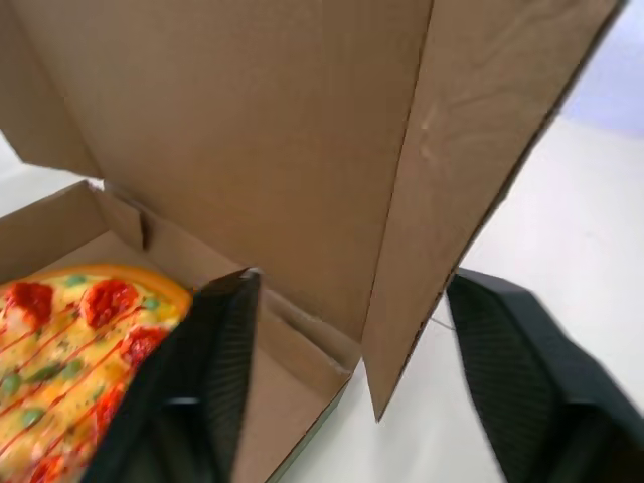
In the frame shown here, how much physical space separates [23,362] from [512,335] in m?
0.244

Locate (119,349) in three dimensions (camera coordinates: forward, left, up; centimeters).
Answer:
(21.5, 11.3, -6.0)

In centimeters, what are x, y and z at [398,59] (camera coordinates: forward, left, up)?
(9.1, -1.7, 4.2)

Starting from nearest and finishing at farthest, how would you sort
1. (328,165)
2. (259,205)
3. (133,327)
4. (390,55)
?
(390,55) < (328,165) < (259,205) < (133,327)

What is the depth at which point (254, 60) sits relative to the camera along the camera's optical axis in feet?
0.397

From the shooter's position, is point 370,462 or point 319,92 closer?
point 319,92

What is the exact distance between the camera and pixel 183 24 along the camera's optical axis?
0.131 metres

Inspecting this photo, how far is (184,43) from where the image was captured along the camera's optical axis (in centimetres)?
13.6

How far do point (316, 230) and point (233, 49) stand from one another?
0.069 metres

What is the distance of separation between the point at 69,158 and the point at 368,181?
0.234 m

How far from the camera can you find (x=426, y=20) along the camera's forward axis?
0.269 feet

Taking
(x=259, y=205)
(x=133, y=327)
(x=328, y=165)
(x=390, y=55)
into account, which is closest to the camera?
(x=390, y=55)

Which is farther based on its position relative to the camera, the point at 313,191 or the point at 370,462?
the point at 370,462

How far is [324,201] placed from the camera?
14.1cm

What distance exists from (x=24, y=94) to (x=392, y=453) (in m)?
0.288

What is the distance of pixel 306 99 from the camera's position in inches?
4.61

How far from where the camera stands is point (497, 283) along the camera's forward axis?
3.15 inches

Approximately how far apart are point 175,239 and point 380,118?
0.186 m

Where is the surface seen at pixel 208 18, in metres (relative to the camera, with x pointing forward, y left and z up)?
(0.122, 0.036, 0.069)

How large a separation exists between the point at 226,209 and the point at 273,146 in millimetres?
64

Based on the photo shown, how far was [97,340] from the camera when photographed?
0.221 metres

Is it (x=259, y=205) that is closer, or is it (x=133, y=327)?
(x=259, y=205)

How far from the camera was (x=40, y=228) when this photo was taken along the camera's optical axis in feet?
0.855
